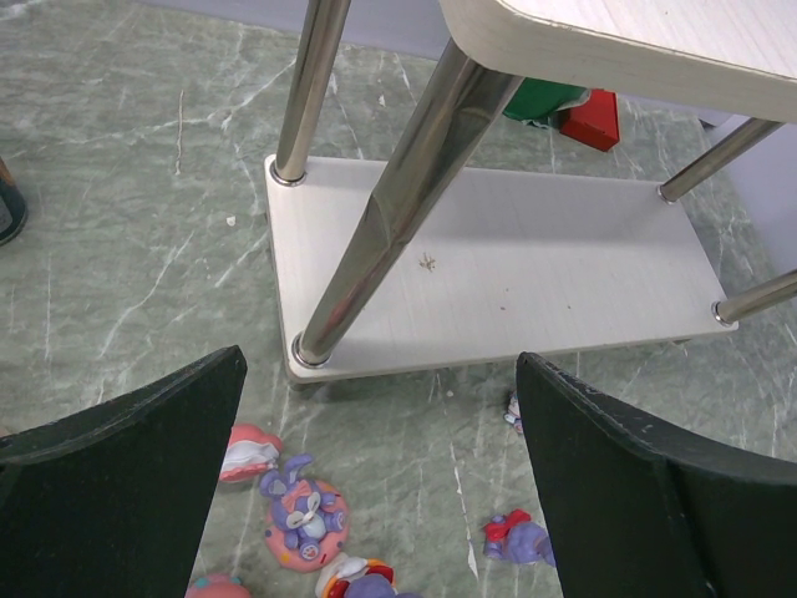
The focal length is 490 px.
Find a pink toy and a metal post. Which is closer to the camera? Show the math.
Pink toy: pixel (253, 449), depth ≈ 32.2 cm
Metal post: pixel (325, 19), depth ≈ 28.3 cm
Depths: 28.3 < 32.2
Answer: metal post
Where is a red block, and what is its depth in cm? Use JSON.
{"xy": [590, 123], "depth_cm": 66.8}
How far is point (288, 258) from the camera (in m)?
0.381
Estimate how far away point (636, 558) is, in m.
0.073
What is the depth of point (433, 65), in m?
0.645
